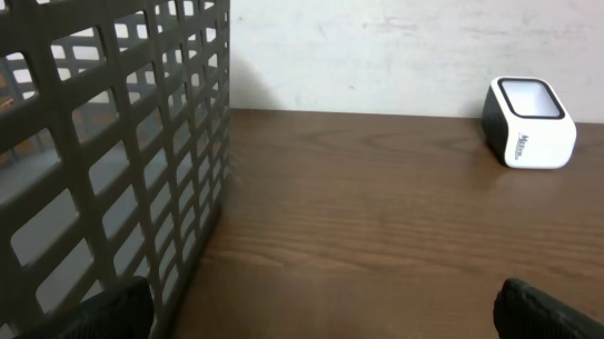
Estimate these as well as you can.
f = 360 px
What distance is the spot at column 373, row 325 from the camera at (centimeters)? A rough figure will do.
27 centimeters.
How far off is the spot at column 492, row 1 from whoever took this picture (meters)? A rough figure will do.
0.50 meters.
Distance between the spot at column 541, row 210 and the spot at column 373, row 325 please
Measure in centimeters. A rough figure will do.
25 centimeters.
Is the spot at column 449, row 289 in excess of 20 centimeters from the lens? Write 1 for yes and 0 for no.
1
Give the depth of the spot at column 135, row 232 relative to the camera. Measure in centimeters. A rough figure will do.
19 centimeters.
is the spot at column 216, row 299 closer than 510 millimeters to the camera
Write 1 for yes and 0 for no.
1
